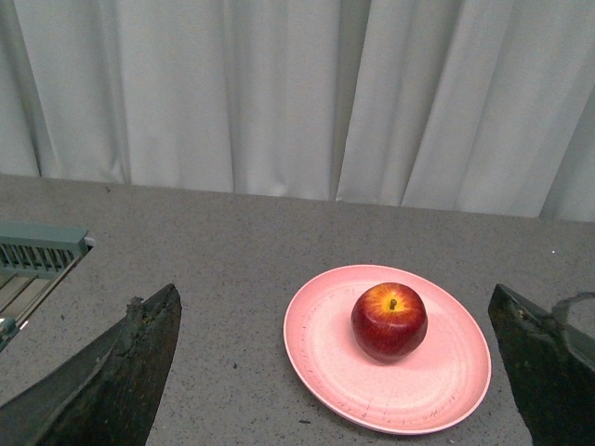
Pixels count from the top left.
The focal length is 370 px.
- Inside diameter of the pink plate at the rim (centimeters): 21.2
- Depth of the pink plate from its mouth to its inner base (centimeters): 2.4
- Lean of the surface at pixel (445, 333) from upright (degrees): 73
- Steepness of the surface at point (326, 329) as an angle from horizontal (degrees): 5
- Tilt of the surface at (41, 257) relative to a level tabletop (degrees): 90
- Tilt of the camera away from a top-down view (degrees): 58
